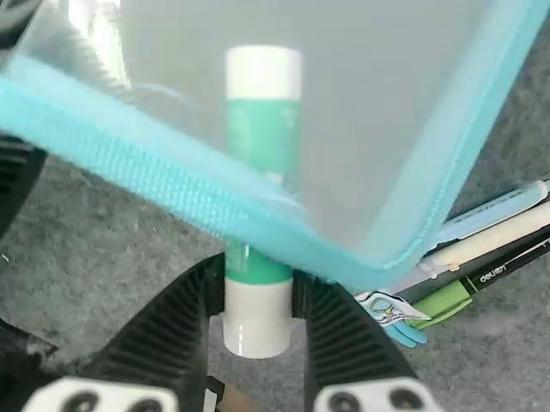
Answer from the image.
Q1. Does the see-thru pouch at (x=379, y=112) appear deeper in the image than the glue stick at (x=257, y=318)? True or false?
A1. True

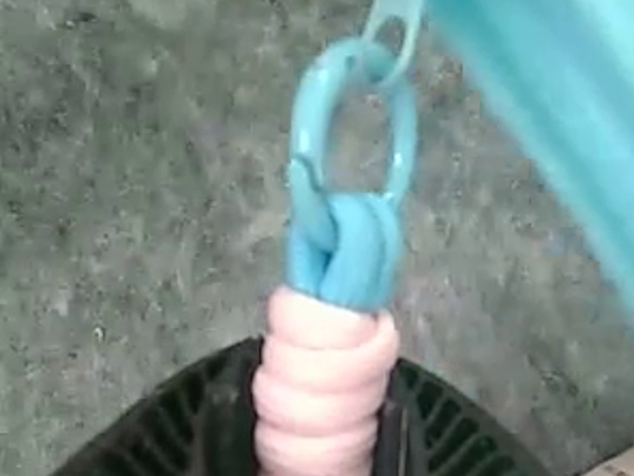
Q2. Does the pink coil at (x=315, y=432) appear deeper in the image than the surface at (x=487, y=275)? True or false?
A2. False

